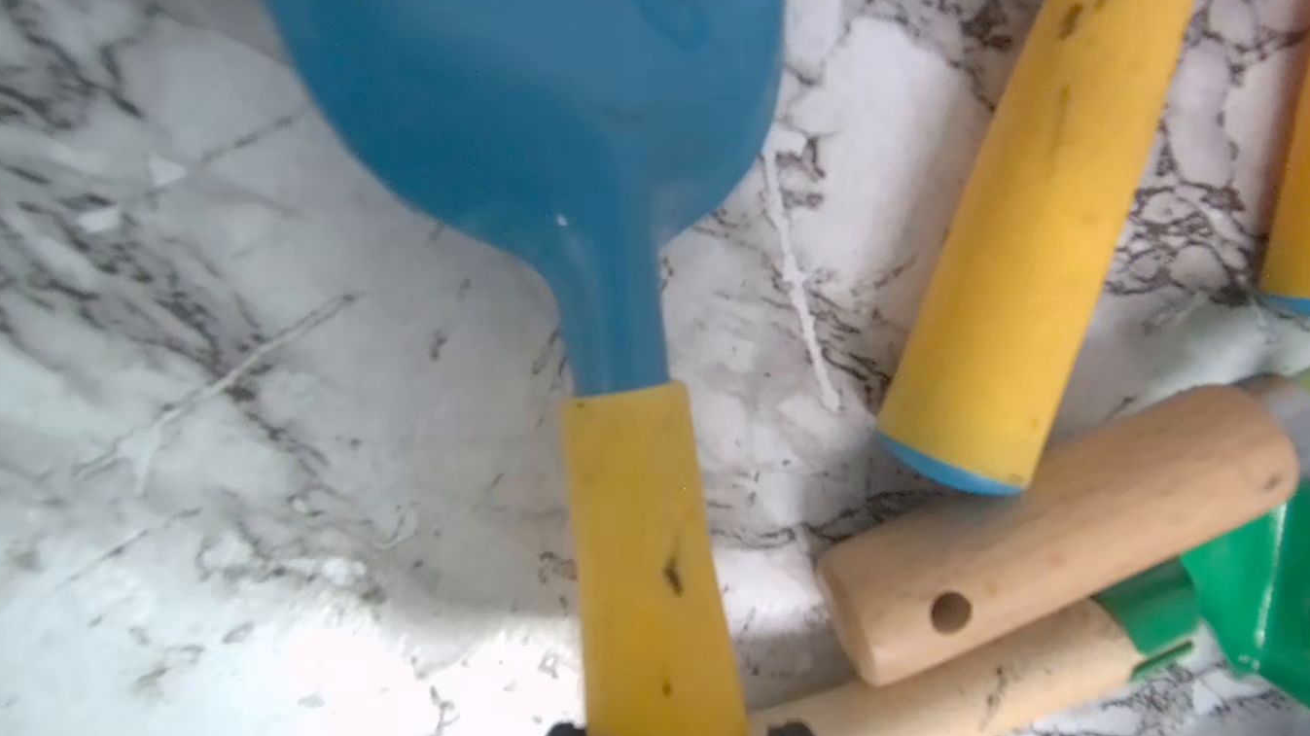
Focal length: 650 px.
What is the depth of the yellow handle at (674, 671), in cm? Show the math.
True size: about 1.8 cm
Endpoints: (585, 683), (736, 663)
Size in pixels = sqrt((736 - 585)^2 + (683 - 663)^2) = 152 px
Distance from the camera = focal length * true size / size in pixels = 650 * 1.8 / 152 = 7.7 cm
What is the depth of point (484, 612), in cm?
10.9
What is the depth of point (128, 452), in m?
0.091
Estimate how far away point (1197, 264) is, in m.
0.130
